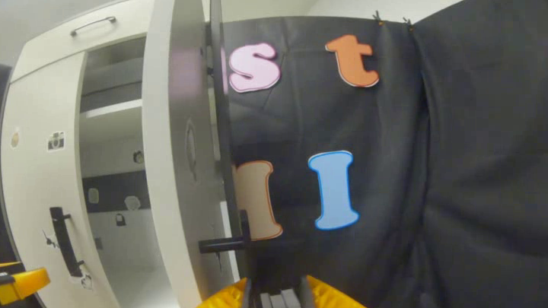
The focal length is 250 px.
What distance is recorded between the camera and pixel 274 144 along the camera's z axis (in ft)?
1.67

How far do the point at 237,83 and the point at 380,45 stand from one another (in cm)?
38.7

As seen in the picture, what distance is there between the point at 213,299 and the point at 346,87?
532 millimetres

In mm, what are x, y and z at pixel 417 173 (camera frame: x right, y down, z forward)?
(329, 41, 495)

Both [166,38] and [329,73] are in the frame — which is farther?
[329,73]

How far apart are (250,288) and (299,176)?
1.283 feet

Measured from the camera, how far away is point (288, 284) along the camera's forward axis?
47.6cm

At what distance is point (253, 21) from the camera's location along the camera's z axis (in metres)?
0.59

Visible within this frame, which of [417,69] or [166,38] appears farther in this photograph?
[417,69]

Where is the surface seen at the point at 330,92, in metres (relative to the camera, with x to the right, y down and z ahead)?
(0.126, -0.158, 0.526)

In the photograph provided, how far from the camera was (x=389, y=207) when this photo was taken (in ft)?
1.58

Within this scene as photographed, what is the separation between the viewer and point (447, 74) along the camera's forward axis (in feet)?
1.51

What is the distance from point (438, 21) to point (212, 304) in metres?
0.78

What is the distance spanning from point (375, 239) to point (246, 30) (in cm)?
66.7

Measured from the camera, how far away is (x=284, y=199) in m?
0.49

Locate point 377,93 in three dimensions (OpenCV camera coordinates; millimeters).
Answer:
(235, -162, 518)

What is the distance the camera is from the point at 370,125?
0.51 meters

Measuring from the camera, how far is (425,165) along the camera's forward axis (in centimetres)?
50.2

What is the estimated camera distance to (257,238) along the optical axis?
47.4cm

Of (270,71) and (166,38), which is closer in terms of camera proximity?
(166,38)

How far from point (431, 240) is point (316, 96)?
18.32 inches
